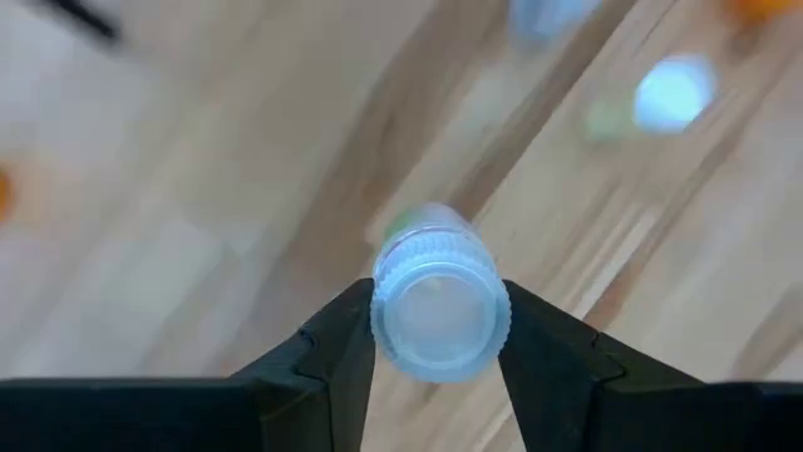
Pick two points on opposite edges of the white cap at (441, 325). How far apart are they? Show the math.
Real size ≈ 3.5 cm
Edge pixels: (441, 231), (441, 381)
Size in pixels = 381 − 231 = 150 px
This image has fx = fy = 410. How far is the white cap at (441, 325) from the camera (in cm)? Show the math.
Distance from the camera = focal length × real size ÷ size in pixels = 410 × 3.5 ÷ 150 = 9.6 cm
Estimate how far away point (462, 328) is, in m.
0.092
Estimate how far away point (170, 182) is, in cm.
21.4
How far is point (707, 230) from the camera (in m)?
0.240
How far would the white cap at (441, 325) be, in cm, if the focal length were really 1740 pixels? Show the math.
Distance from the camera = focal length × real size ÷ size in pixels = 1740 × 3.5 ÷ 150 = 40.6 cm
